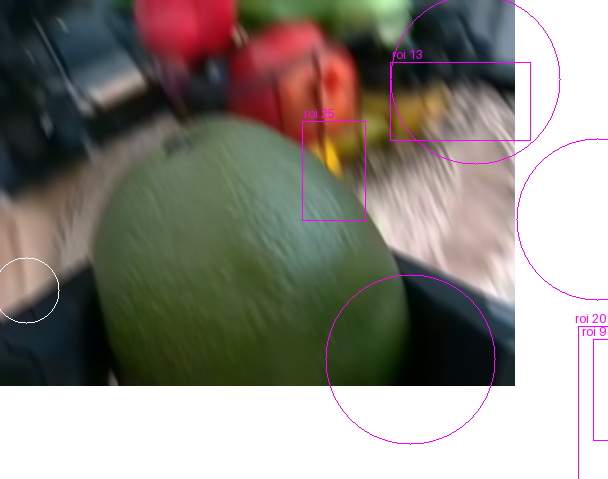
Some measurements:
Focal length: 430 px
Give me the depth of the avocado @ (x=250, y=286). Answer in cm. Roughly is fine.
7cm
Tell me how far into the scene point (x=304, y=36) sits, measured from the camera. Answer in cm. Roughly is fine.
25cm
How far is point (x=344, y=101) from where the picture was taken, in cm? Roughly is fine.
25cm
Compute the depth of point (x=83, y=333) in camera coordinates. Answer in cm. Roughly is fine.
7cm
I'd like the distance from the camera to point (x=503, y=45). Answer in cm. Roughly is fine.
207cm
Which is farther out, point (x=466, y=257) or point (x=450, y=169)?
Point (x=450, y=169)
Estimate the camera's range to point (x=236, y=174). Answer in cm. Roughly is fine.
8cm
